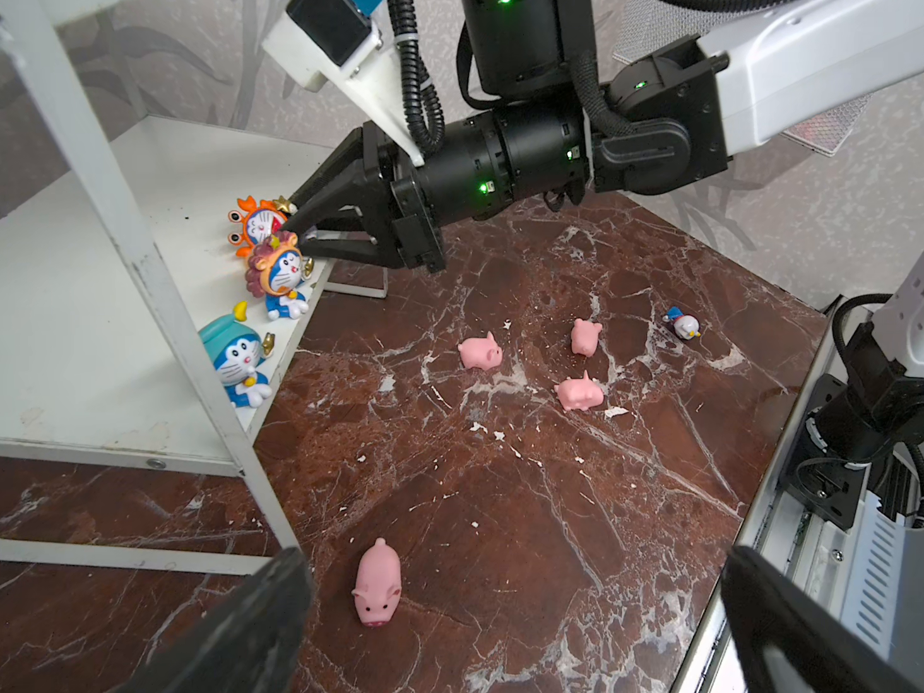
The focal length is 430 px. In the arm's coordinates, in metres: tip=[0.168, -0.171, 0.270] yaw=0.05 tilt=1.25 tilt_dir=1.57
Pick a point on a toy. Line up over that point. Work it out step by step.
Toy: pixel (378, 578)
Going straight down, the gripper lands: below the image
Error right in the image: about -0.056 m
Error up in the image: about 0.066 m
Image right, in the arm's axes = (cos(yaw), sin(yaw)) = (cos(0.05), sin(0.05)) = (0.999, 0.050)
Image up, in the arm's axes = (-sin(yaw), cos(yaw)) = (-0.050, 0.999)
Move = error right * image right + error up * image up = -0.056 * (0.999, 0.050) + 0.066 * (-0.050, 0.999) = (-0.059, 0.063) m
Target = tip + move = (0.168, -0.171) + (-0.059, 0.063) = (0.109, -0.108) m
Length of the move = sqrt((-0.059)^2 + 0.063^2) = 0.086 m
Lined up before the move (within 0.02 m)? 0.086 >= 0.02, so no
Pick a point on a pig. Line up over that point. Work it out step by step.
Pig: pixel (580, 394)
Going straight down, the gripper lands: below the image
Error right in the image: about 0.113 m
Error up in the image: about 0.239 m
Image right, in the arm's axes = (cos(yaw), sin(yaw)) = (cos(0.05), sin(0.05)) = (0.999, 0.050)
Image up, in the arm's axes = (-sin(yaw), cos(yaw)) = (-0.050, 0.999)
Move = error right * image right + error up * image up = 0.113 * (0.999, 0.050) + 0.239 * (-0.050, 0.999) = (0.101, 0.244) m
Target = tip + move = (0.168, -0.171) + (0.101, 0.244) = (0.269, 0.073) m
Length of the move = sqrt(0.101^2 + 0.244^2) = 0.264 m
Lined up before the move (within 0.02 m)? 0.264 >= 0.02, so no
